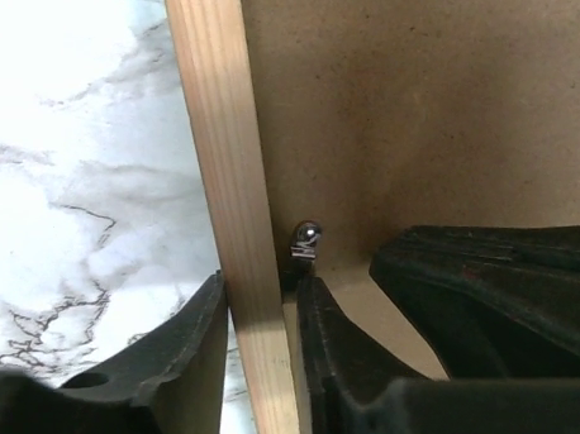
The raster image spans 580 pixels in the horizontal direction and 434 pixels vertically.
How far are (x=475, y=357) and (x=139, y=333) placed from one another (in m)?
0.107

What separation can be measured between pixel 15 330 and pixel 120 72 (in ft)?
0.305

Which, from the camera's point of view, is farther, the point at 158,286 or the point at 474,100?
the point at 158,286

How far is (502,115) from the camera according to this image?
13.0cm

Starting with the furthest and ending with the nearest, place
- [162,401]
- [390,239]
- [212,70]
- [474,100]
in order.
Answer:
[390,239] → [474,100] → [212,70] → [162,401]

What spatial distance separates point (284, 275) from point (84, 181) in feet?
0.201

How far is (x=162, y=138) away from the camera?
0.131 metres

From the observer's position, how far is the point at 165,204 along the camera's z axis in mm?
141

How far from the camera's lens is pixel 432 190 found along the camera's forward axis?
0.456ft

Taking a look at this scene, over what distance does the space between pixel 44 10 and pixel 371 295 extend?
0.385 ft

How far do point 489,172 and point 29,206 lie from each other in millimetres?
128

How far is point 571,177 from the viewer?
0.144 m

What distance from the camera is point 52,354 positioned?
0.540 feet

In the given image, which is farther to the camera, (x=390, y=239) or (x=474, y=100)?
(x=390, y=239)

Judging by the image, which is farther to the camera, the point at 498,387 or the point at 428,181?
the point at 428,181

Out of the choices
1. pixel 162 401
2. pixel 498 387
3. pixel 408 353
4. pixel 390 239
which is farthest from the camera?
pixel 408 353

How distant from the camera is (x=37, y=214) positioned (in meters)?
0.137

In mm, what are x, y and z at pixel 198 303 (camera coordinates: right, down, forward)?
(-21, 20, 115)

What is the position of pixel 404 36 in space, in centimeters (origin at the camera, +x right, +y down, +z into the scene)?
(2.6, -4.2, 11.5)

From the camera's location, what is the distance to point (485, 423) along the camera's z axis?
32 mm

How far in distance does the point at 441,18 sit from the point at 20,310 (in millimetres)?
146

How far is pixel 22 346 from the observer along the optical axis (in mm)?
161

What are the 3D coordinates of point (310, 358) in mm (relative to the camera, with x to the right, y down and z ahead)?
(4, 26, 90)
